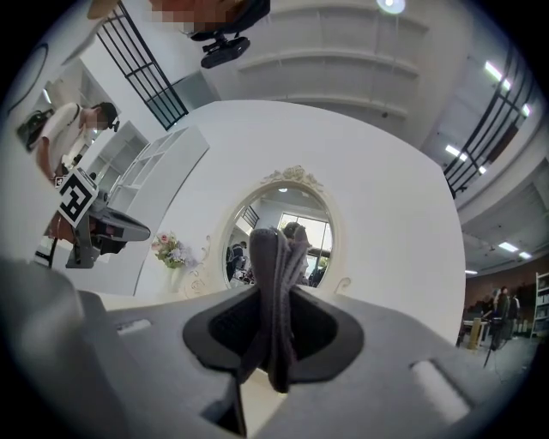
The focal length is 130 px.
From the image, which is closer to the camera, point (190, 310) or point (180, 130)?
point (190, 310)

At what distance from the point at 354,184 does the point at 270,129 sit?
80.3 centimetres

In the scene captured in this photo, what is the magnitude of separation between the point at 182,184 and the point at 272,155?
2.431 ft

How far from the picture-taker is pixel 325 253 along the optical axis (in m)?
0.481

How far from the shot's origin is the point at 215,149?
98.2 cm

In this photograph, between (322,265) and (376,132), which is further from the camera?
(376,132)

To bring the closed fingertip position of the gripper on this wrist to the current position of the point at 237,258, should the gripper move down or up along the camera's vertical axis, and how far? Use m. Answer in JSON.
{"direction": "down", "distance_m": 0.117}

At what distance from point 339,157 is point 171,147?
1.121 m

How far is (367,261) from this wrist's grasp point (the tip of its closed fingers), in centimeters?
46.7

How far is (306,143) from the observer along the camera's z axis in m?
0.763

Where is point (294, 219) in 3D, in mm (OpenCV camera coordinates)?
(86, -3, 577)

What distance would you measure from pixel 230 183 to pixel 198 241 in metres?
0.379

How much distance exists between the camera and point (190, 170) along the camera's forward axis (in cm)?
92.0

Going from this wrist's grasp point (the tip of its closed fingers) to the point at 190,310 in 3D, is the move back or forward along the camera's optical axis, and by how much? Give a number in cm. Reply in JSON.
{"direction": "back", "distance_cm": 5.0}

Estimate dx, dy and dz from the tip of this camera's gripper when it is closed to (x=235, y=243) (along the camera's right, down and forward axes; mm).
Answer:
(-177, 58, 465)

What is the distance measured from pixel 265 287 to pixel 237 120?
164.1cm

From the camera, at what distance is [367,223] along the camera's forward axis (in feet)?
1.525

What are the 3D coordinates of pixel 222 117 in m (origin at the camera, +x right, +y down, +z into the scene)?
(-0.701, -1.363, 1.375)

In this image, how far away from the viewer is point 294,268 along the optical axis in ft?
0.315

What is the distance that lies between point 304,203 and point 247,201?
0.279 meters

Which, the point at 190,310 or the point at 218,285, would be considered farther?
the point at 218,285

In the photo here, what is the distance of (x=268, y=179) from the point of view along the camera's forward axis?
2.059ft

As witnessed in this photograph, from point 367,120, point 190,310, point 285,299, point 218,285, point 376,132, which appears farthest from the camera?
point 367,120

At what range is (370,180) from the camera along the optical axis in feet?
1.806

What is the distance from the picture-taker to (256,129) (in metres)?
0.981

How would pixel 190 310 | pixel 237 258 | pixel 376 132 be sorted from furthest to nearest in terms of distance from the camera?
pixel 376 132, pixel 237 258, pixel 190 310

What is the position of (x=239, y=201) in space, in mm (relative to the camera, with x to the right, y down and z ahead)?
(-174, -91, 612)
